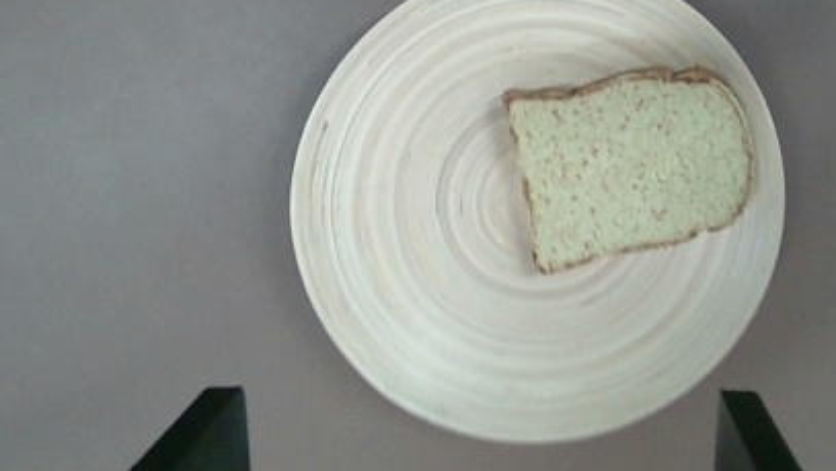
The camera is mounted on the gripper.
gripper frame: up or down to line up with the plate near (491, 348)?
It's down in the gripper's frame.
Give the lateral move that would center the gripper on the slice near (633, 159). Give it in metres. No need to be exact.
Looks like 0.07 metres right.
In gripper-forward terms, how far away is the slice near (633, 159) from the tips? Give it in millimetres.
322 millimetres or so.
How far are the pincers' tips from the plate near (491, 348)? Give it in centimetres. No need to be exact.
About 36 centimetres.
